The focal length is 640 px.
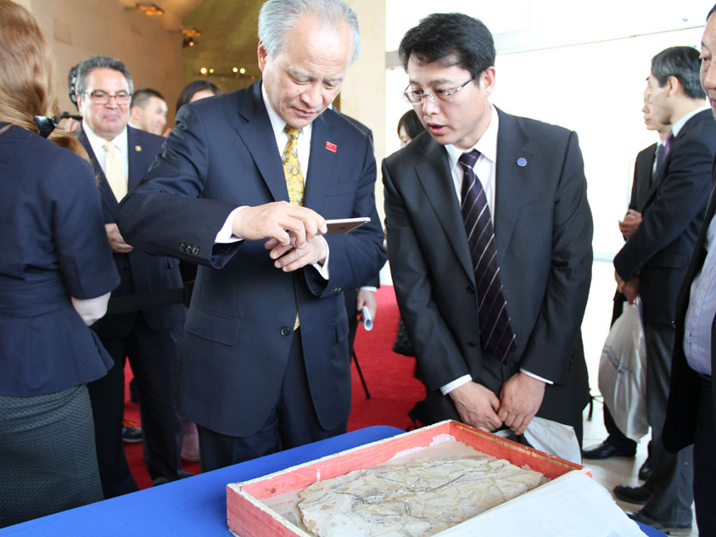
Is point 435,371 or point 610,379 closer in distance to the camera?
point 435,371

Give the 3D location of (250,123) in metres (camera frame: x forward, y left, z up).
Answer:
(1.68, 0.28, 0.38)

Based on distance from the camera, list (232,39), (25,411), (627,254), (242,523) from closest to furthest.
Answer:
(242,523)
(25,411)
(627,254)
(232,39)

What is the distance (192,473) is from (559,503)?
98.1 inches

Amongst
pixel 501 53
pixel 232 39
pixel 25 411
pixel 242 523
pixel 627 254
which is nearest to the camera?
pixel 242 523

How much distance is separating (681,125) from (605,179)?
4.28 m

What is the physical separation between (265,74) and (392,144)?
6.98 metres

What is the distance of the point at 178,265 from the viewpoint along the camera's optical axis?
3.05 metres

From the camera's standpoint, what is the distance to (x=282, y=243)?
139 cm

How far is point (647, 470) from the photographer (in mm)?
3134

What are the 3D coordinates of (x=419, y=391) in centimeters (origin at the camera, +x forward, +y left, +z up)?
(446, -42, -85)

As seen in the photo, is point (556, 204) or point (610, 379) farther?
point (610, 379)

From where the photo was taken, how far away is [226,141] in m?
1.65

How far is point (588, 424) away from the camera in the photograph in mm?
3835

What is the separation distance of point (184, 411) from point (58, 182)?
665 millimetres

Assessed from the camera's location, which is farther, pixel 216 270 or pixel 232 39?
pixel 232 39

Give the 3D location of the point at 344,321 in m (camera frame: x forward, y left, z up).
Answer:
(1.84, 0.04, -0.15)

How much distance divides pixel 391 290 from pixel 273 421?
21.3 ft

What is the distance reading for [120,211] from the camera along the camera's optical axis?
59.4 inches

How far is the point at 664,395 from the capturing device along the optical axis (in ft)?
9.05

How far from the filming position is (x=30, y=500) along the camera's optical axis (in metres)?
1.58

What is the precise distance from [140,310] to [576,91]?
587 cm

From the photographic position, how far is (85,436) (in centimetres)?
167
